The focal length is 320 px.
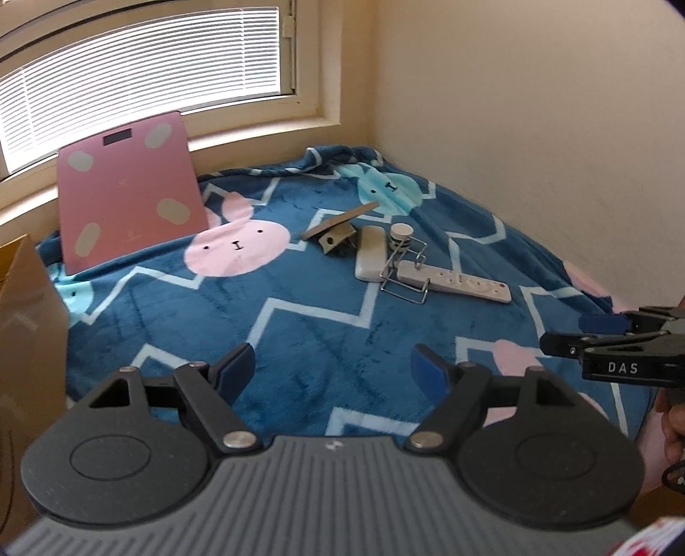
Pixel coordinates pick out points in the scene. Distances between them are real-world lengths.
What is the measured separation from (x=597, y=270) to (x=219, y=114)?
28.51 inches

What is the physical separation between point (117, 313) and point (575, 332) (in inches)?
22.52

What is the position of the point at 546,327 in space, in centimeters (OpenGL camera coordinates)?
(26.0, -6.9, -32.3)

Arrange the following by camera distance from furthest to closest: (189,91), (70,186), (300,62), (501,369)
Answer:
(300,62) → (189,91) → (70,186) → (501,369)

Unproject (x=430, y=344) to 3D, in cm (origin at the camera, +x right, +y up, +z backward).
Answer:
(10.0, -7.5, -31.1)

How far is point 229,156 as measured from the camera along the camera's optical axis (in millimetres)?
551

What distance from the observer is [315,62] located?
0.60 m

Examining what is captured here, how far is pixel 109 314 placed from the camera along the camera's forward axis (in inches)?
12.77

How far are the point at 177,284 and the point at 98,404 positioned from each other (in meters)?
0.34

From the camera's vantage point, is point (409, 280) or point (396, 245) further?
point (396, 245)

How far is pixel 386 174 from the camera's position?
0.60 meters

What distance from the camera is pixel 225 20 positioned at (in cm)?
46.8

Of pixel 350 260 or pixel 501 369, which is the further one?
pixel 350 260

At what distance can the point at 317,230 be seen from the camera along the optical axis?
1.353 ft

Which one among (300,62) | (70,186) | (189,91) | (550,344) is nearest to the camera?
(550,344)

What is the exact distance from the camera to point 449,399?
0.08 meters

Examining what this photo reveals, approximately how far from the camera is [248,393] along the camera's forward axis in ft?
0.86

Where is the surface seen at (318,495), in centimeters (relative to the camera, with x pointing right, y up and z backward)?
(-0.2, -3.8, -4.4)

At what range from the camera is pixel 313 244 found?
0.45 m

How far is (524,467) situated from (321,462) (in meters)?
0.04

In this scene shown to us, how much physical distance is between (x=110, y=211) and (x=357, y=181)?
43.7 cm

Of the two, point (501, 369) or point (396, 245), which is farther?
point (396, 245)

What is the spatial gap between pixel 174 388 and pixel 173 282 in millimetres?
332
